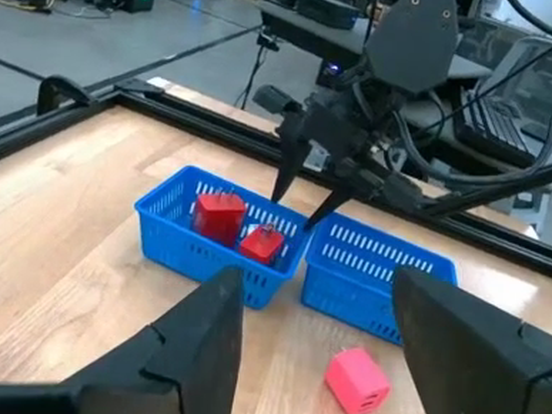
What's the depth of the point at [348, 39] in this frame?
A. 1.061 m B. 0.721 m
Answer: A
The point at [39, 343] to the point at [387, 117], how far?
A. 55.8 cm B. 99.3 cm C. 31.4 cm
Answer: C
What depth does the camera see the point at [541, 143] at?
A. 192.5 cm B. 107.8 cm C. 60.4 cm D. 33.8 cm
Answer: B
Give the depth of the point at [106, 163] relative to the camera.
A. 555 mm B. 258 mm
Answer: A
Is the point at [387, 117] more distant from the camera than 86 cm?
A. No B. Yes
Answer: A
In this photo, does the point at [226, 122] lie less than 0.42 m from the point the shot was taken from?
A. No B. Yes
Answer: A
